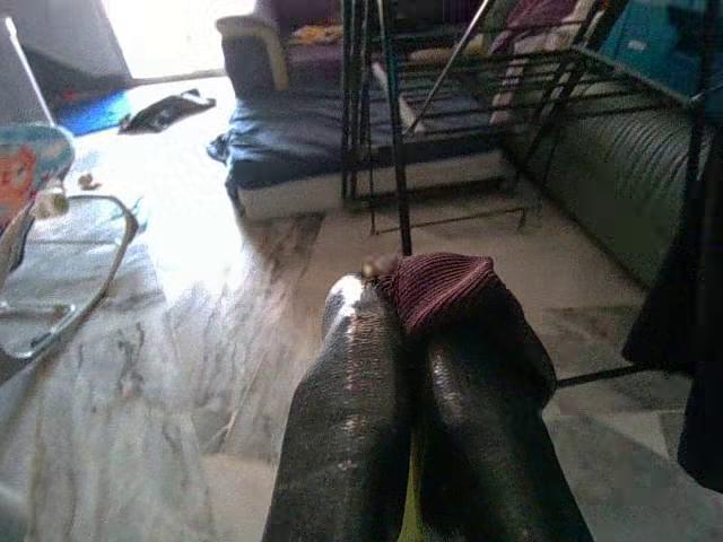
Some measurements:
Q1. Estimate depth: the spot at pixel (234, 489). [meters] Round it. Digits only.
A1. 0.79

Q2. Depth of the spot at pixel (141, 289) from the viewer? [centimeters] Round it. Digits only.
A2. 116

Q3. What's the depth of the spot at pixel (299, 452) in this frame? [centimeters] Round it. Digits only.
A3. 6

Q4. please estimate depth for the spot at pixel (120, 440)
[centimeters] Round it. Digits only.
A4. 85

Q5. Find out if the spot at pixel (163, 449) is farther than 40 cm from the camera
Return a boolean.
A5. True

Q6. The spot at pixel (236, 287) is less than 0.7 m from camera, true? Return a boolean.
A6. False

